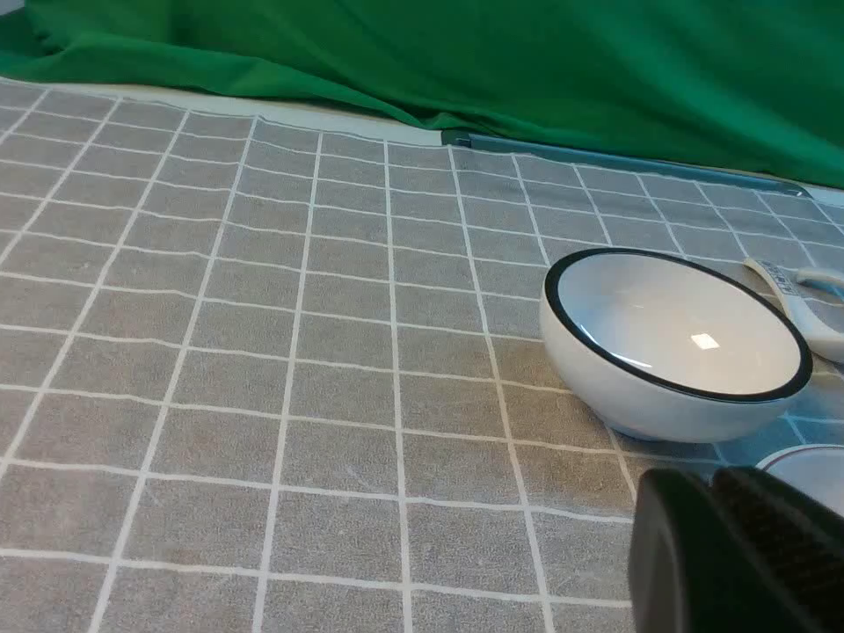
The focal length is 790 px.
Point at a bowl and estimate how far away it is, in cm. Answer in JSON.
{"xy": [677, 352], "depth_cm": 36.8}
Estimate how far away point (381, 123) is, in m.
0.603
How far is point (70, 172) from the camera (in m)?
0.458
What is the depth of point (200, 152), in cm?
51.1
